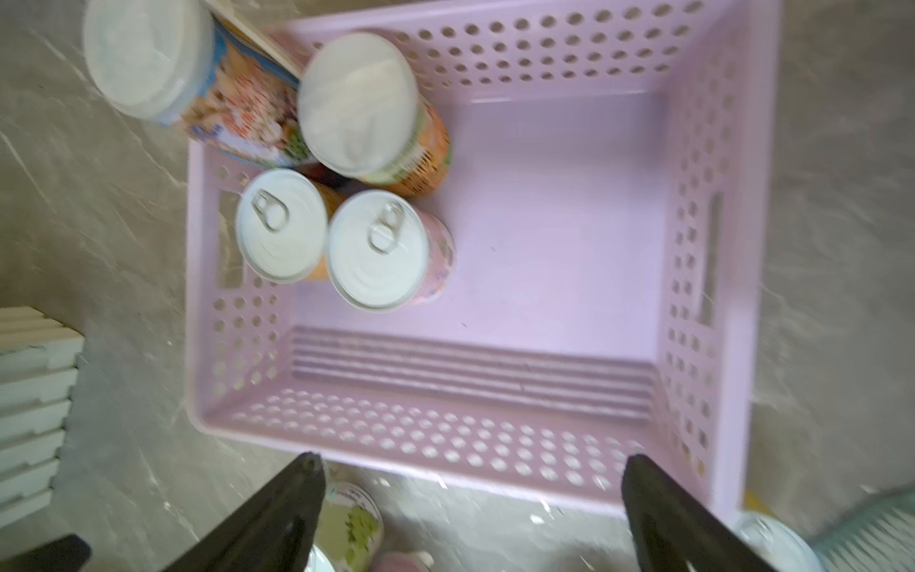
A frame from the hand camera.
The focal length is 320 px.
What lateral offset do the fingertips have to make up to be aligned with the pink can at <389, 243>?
5cm to the left.
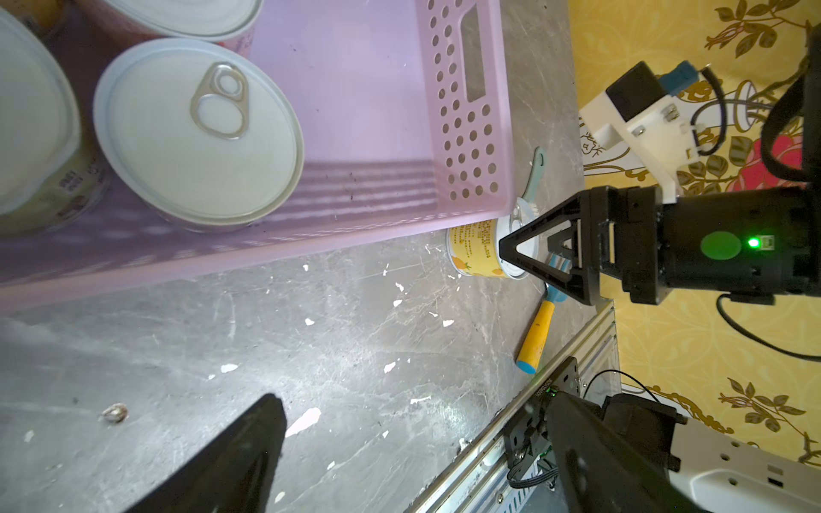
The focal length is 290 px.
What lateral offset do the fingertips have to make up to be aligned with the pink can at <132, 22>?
11cm to the left.
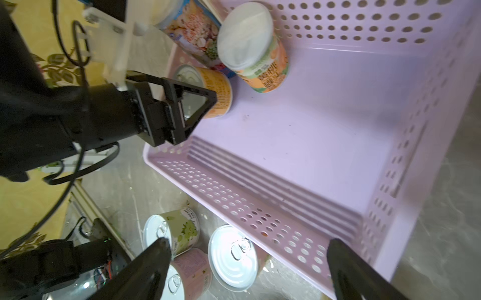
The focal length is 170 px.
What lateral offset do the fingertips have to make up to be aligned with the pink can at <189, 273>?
9cm to the left.
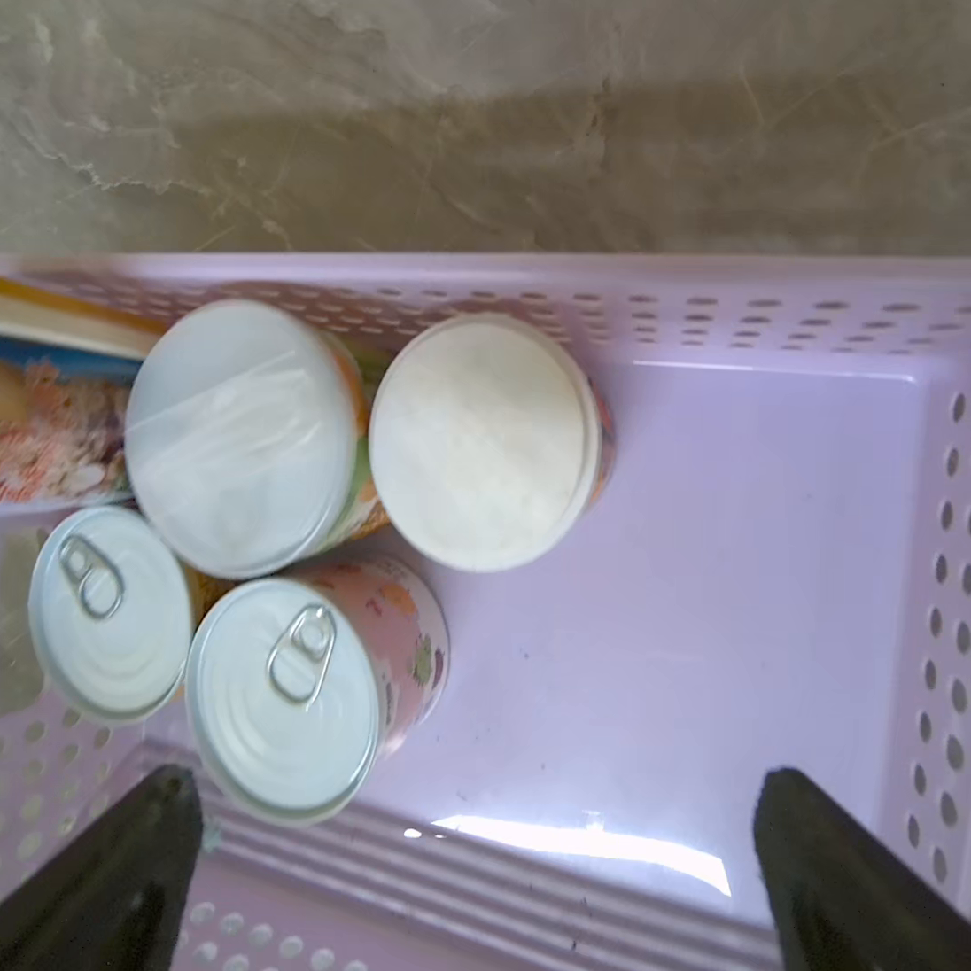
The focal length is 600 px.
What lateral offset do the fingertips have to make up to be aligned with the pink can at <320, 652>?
5cm to the left.
